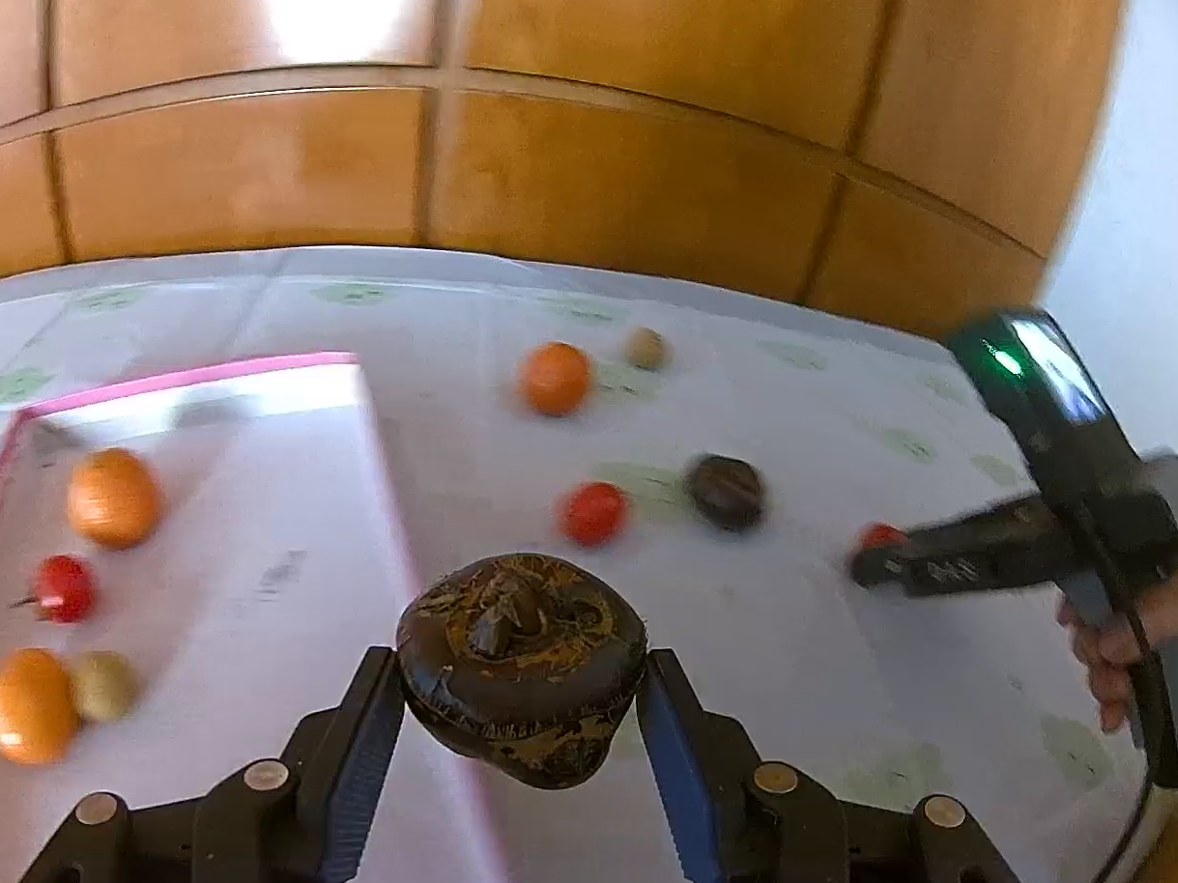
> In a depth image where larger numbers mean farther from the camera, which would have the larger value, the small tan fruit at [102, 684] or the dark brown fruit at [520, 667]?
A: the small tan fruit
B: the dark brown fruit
A: the small tan fruit
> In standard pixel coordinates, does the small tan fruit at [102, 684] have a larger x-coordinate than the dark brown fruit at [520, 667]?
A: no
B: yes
A: no
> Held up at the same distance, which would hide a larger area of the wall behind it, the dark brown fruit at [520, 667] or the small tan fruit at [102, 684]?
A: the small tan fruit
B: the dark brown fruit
B: the dark brown fruit
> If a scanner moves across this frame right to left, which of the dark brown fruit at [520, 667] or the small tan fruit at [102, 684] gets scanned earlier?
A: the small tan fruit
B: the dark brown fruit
B: the dark brown fruit
